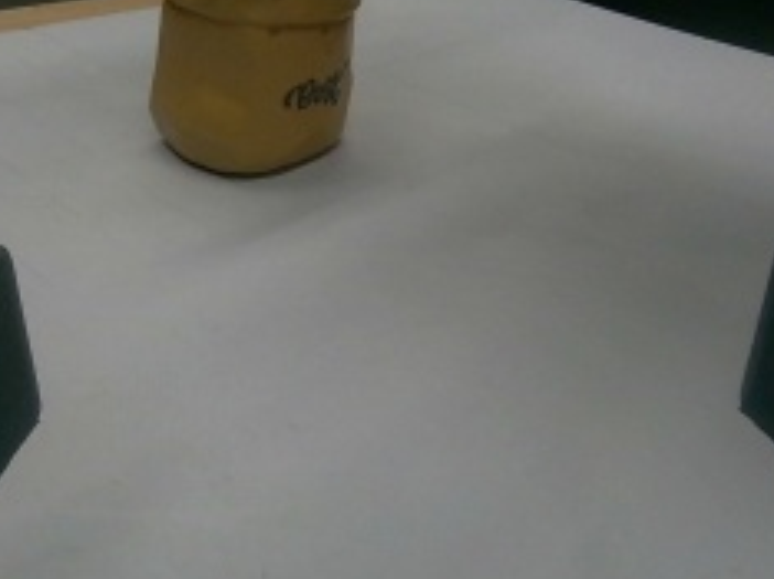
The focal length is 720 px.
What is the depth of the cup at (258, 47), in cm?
27.8
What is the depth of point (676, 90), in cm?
44.1
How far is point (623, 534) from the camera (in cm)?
17.2
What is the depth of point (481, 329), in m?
0.230
